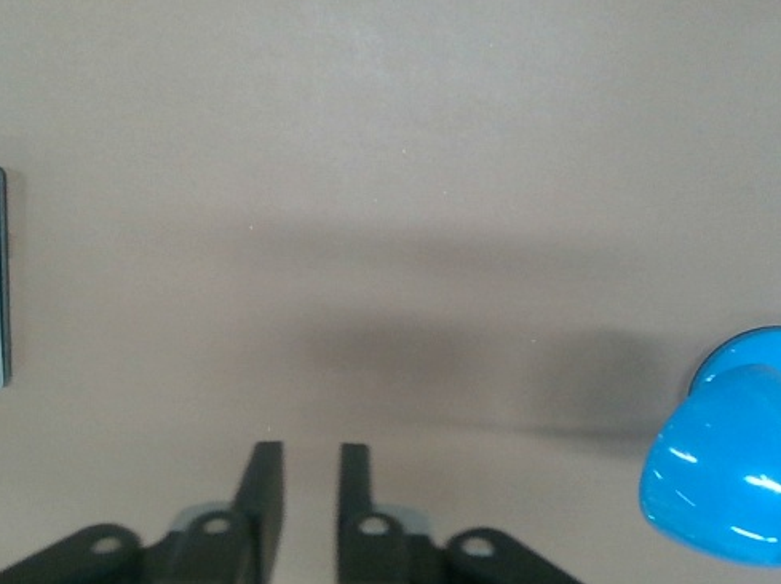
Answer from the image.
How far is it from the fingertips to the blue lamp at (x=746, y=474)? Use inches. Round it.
About 10 in.
